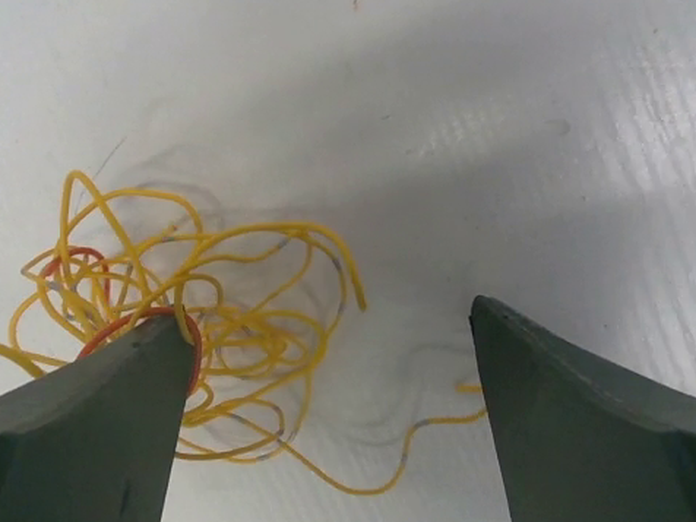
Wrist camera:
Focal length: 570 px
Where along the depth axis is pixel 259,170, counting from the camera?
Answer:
Around 16.4 cm.
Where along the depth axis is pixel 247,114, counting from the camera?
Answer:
Around 16.2 cm.
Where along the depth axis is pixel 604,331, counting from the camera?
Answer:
Around 14.4 cm.
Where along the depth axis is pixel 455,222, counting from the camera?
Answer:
Around 15.0 cm.
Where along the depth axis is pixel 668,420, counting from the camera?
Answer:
Around 7.2 cm.
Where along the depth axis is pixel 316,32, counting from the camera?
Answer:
Around 15.1 cm.
